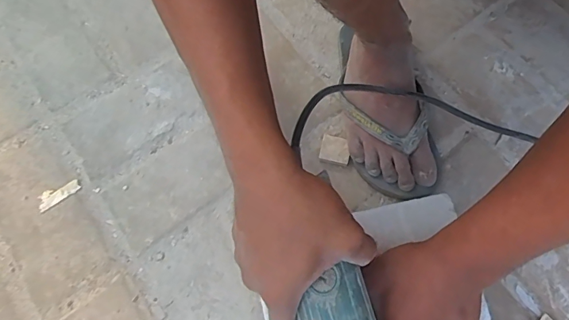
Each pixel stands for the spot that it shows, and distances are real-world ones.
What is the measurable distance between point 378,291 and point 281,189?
147 mm

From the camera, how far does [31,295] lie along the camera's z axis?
1.607 feet

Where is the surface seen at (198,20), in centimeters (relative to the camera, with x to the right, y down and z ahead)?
(-5.5, -9.1, 26.4)

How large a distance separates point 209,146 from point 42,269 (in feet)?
0.734

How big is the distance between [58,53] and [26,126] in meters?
0.108

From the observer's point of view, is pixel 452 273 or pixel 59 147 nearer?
pixel 452 273

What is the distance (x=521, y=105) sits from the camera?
0.501m

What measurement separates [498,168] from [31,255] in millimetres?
552

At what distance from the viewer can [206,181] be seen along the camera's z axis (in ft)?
1.672

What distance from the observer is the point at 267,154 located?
26.3 centimetres

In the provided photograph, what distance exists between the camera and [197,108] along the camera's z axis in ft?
1.768

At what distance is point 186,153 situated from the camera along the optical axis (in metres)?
0.522

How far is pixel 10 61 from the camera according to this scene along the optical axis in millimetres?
589

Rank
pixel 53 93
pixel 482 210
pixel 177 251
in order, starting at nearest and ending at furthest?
pixel 482 210 < pixel 177 251 < pixel 53 93

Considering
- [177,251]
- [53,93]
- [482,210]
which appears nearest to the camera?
[482,210]

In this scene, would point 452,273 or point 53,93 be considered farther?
point 53,93

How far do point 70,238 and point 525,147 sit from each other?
550mm

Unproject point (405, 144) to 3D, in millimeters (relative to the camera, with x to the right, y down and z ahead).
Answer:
(138, -18, 456)

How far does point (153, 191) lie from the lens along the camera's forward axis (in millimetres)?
513

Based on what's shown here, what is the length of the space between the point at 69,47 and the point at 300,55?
1.042 feet

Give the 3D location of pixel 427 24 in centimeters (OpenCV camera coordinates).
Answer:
(20.1, -18.9, 54.6)

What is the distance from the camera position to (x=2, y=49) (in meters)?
0.593

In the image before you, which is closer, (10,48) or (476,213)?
(476,213)
